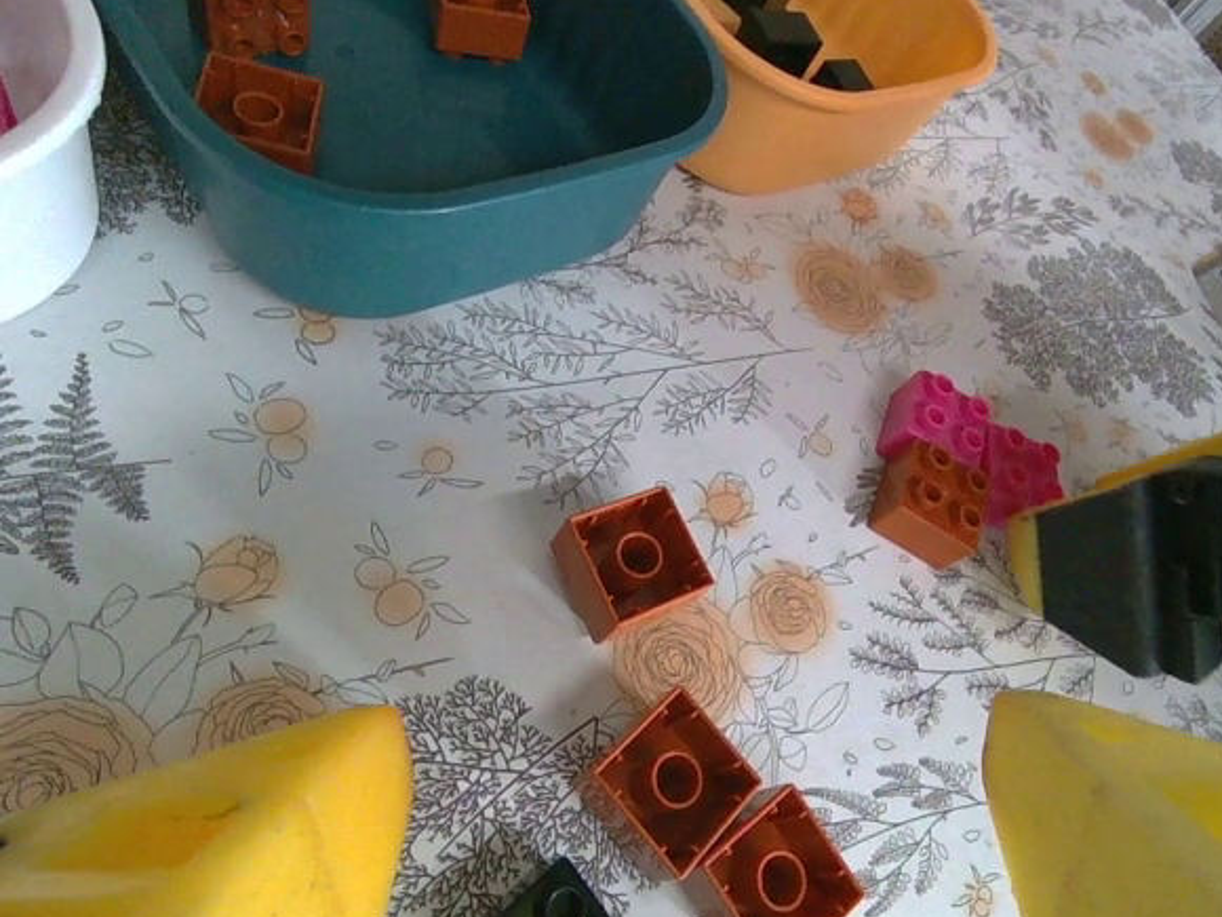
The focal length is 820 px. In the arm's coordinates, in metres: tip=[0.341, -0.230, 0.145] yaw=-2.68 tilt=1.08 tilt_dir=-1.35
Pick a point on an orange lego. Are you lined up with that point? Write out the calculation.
Orange lego: pixel (930, 506)
Going straight down, the gripper lands at: (486, 858)
Offset right in the image ≈ 0.128 m
Offset up in the image ≈ 0.104 m
Image right, in the arm's axes = (cos(yaw), sin(yaw)) = (cos(-2.68), sin(-2.68)) = (-0.895, -0.445)
Image up, in the arm's axes = (-sin(yaw), cos(yaw)) = (0.445, -0.895)
Move = offset right × image right + offset up × image up = 0.128 × (-0.895, -0.445) + 0.104 × (0.445, -0.895) = (-0.068, -0.150) m
Goal = tip + move = (0.341, -0.230) + (-0.068, -0.150) = (0.273, -0.380) m
Distance to move = √((-0.068)² + (-0.150)²) = 0.165 m
Lined up (within 0.02 m)? 0.165 ≥ 0.02, so no
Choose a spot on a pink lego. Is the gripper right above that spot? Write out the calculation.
Pink lego: pixel (930, 412)
Going straight down, the gripper lands at: (486, 858)
Offset right in the image ≈ 0.135 m
Offset up in the image ≈ 0.143 m
Image right, in the arm's axes = (cos(yaw), sin(yaw)) = (cos(-2.68), sin(-2.68)) = (-0.895, -0.445)
Image up, in the arm's axes = (-sin(yaw), cos(yaw)) = (0.445, -0.895)
Move = offset right × image right + offset up × image up = 0.135 × (-0.895, -0.445) + 0.143 × (0.445, -0.895) = (-0.057, -0.188) m
Goal = tip + move = (0.341, -0.230) + (-0.057, -0.188) = (0.284, -0.418) m
Distance to move = √((-0.057)² + (-0.188)²) = 0.196 m
Lined up (within 0.02 m)? 0.196 ≥ 0.02, so no
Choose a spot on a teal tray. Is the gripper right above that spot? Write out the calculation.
Teal tray: pixel (531, 142)
Going straight down, the gripper lands at: (486, 858)
Offset right in the image ≈ -0.013 m (measured in the arm's xy plane; from this camera angle, the point appears right of the landing spot)
Offset up in the image ≈ 0.233 m
Image right, in the arm's axes = (cos(yaw), sin(yaw)) = (cos(-2.68), sin(-2.68)) = (-0.895, -0.445)
Image up, in the arm's axes = (-sin(yaw), cos(yaw)) = (0.445, -0.895)
Move = offset right × image right + offset up × image up = -0.013 × (-0.895, -0.445) + 0.233 × (0.445, -0.895) = (0.115, -0.203) m
Goal = tip + move = (0.341, -0.230) + (0.115, -0.203) = (0.456, -0.433) m
Distance to move = √(0.115² + (-0.203)²) = 0.233 m
Lined up (within 0.02 m)? 0.233 ≥ 0.02, so no
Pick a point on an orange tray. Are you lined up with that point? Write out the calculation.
Orange tray: pixel (888, 7)
Going straight down, the gripper lands at: (486, 858)
Offset right in the image ≈ 0.136 m
Offset up in the image ≈ 0.357 m
Image right, in the arm's axes = (cos(yaw), sin(yaw)) = (cos(-2.68), sin(-2.68)) = (-0.895, -0.445)
Image up, in the arm's axes = (-sin(yaw), cos(yaw)) = (0.445, -0.895)
Move = offset right × image right + offset up × image up = 0.136 × (-0.895, -0.445) + 0.357 × (0.445, -0.895) = (0.037, -0.380) m
Goal = tip + move = (0.341, -0.230) + (0.037, -0.380) = (0.378, -0.610) m
Distance to move = √(0.037² + (-0.380)²) = 0.382 m
Lined up (within 0.02 m)? 0.382 ≥ 0.02, so no
